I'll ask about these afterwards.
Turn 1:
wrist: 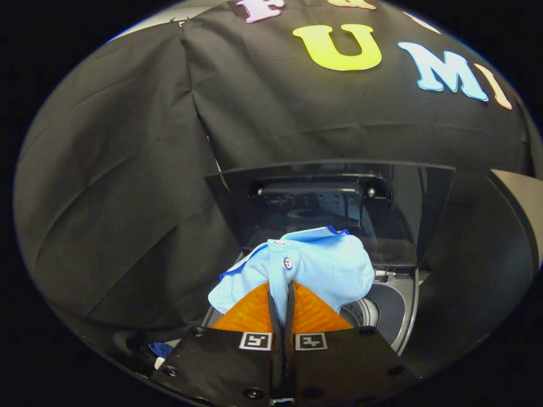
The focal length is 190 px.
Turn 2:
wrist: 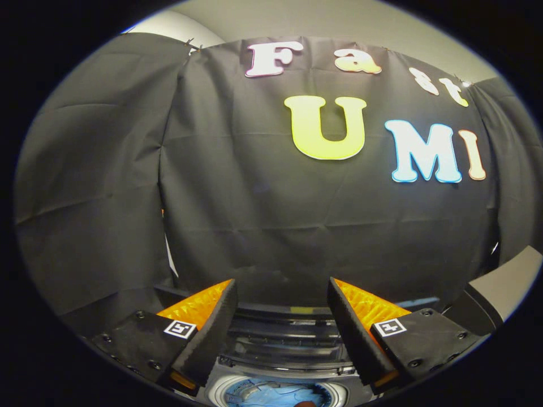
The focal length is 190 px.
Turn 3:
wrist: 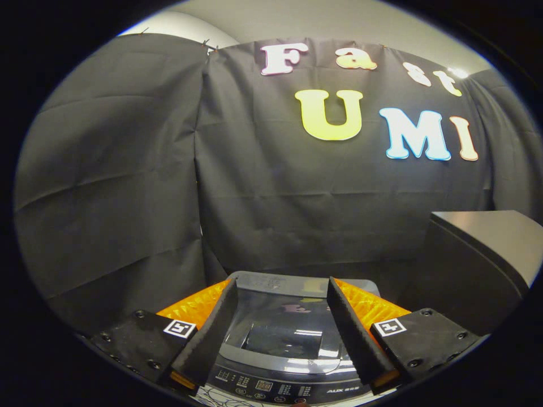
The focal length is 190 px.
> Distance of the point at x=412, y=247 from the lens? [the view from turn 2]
Approximately 583mm
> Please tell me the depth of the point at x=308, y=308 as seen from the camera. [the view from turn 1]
Approximately 93mm
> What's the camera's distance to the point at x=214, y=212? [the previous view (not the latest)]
Approximately 638mm
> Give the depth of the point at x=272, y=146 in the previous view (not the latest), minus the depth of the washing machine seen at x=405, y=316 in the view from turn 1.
469mm
